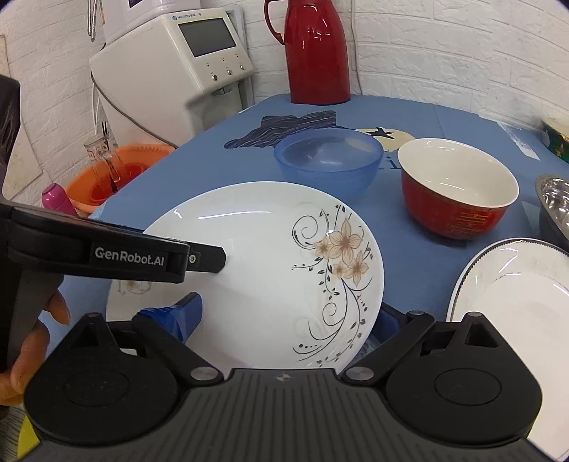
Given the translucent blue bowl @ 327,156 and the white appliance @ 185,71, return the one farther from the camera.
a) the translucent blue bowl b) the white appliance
b)
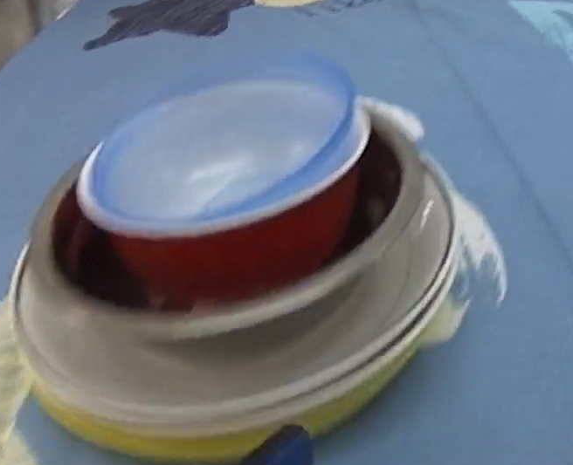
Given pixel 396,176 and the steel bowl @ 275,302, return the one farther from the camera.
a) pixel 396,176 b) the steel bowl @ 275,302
a)
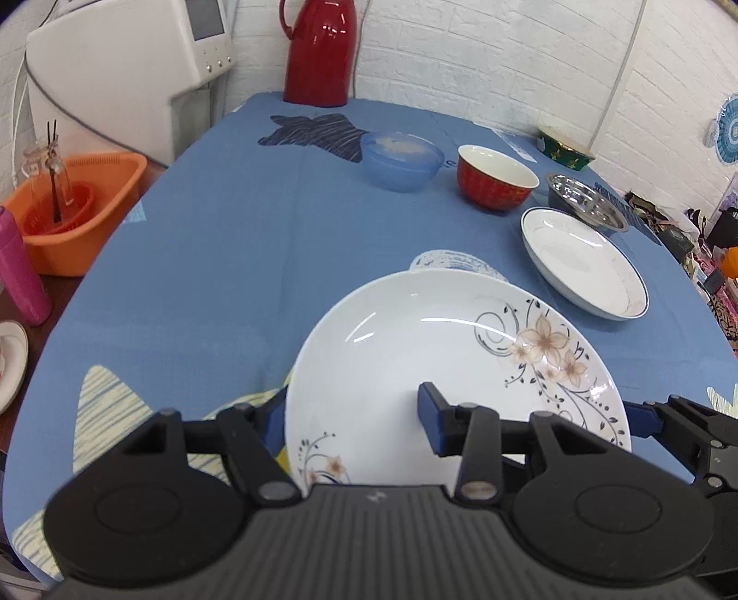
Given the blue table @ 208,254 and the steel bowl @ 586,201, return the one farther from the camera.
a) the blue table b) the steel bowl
b)
